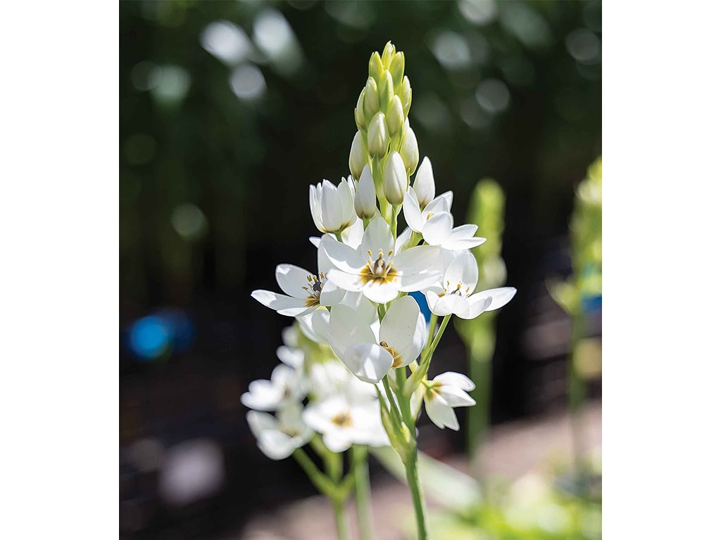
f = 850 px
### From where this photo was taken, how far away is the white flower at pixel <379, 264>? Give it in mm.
276 mm or so.

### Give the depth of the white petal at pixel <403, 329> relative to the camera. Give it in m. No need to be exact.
It's about 0.27 m away.

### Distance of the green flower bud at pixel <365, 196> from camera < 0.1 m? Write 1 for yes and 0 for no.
0

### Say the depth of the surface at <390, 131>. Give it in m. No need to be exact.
Close to 0.28 m.

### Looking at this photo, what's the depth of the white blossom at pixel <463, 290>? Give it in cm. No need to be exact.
It's roughly 30 cm from the lens.

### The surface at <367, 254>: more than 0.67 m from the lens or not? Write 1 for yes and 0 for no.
0

